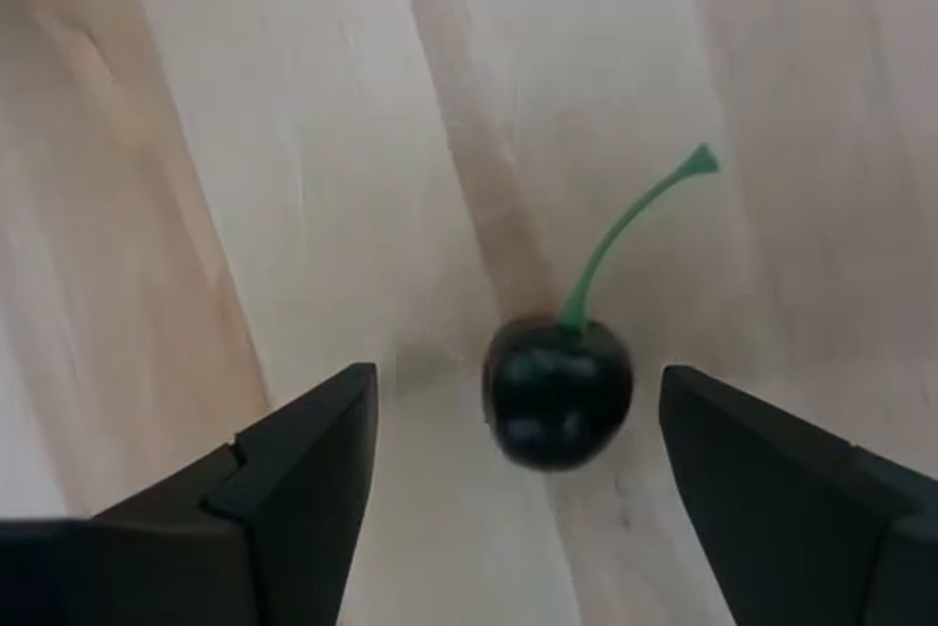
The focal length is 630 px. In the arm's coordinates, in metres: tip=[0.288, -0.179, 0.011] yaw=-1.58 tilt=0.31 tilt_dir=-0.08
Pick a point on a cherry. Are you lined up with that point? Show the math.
Cherry: pixel (556, 389)
Spot straight below the gripper: (518, 382)
Error right in the image ≈ 0.007 m
Error up in the image ≈ -0.001 m
Image right, in the arm's axes = (cos(yaw), sin(yaw)) = (cos(-1.58), sin(-1.58)) = (-0.009, -1.000)
Image up, in the arm's axes = (-sin(yaw), cos(yaw)) = (1.000, -0.009)
Move = error right × image right + error up × image up = 0.007 × (-0.009, -1.000) + (-0.001) × (1.000, -0.009) = (-0.001, -0.007) m
Target = tip + move = (0.288, -0.179) + (-0.001, -0.007) = (0.287, -0.186) m
Length of the move = √((-0.001)² + (-0.007)²) = 0.007 m
Lined up (within 0.02 m)? 0.007 < 0.02, so yes
